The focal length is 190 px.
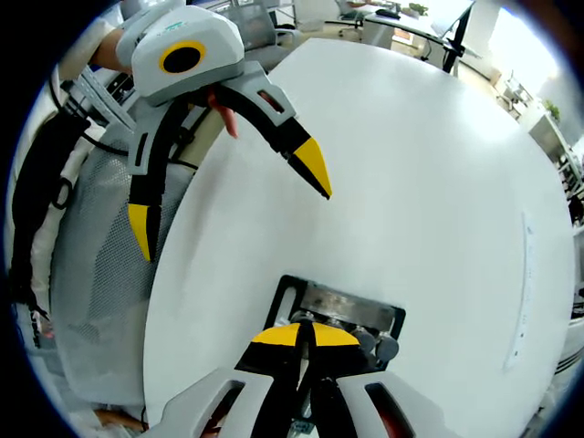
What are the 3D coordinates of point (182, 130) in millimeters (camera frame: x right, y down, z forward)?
(-912, -776, 1143)

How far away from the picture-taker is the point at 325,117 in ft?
0.853

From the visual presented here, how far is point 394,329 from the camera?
168 mm

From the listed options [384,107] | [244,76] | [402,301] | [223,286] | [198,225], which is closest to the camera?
[244,76]

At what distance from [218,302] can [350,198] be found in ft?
0.646

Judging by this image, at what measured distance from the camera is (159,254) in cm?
24.6

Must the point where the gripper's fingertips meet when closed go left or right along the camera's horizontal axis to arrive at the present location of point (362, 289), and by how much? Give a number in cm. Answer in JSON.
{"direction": "right", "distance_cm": 6.2}

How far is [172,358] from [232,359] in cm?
10.0

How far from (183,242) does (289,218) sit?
0.145 m

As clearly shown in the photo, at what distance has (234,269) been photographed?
20.9 centimetres

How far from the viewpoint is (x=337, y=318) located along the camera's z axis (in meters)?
0.144

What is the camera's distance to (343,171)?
0.757ft

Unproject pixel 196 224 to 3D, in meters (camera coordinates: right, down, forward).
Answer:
(-0.136, -0.008, 0.228)

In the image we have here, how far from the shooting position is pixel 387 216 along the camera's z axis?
0.210 metres

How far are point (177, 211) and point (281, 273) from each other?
0.579 feet

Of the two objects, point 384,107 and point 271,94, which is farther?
point 384,107

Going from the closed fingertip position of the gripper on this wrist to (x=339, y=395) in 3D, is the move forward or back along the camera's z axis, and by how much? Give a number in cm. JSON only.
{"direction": "back", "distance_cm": 8.1}

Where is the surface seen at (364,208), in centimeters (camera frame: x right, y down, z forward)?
(7.4, -2.7, 21.5)

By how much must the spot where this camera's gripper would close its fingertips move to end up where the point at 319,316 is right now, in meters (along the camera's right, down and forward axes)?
(0.012, 0.007, 0.020)

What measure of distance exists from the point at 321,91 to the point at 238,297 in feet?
1.155

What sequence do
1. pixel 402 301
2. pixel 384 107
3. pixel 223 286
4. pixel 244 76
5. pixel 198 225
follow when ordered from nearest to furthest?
1. pixel 244 76
2. pixel 402 301
3. pixel 223 286
4. pixel 198 225
5. pixel 384 107

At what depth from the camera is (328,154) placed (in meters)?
0.239

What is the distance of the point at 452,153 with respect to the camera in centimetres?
22.8

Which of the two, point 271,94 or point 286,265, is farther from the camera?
point 286,265

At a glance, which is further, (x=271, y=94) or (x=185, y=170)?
(x=185, y=170)

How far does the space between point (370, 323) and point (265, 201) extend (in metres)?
0.174

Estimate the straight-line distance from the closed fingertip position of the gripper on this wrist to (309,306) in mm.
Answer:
24
